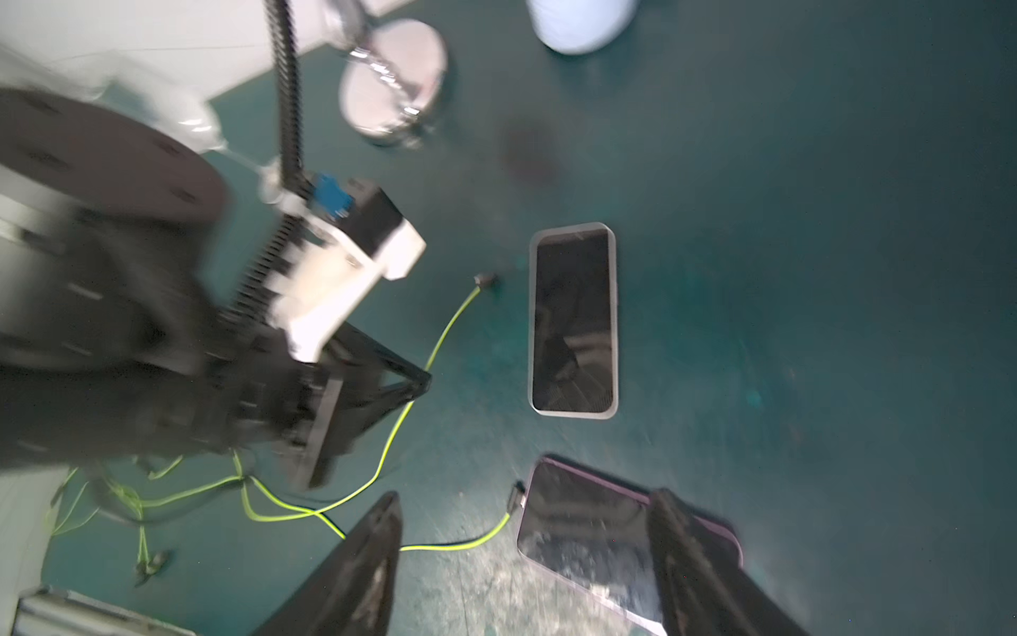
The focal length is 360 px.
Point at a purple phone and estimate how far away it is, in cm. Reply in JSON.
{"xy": [584, 537], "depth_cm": 26.5}
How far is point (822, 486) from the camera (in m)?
0.23
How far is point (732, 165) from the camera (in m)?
0.29
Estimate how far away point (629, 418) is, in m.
0.27
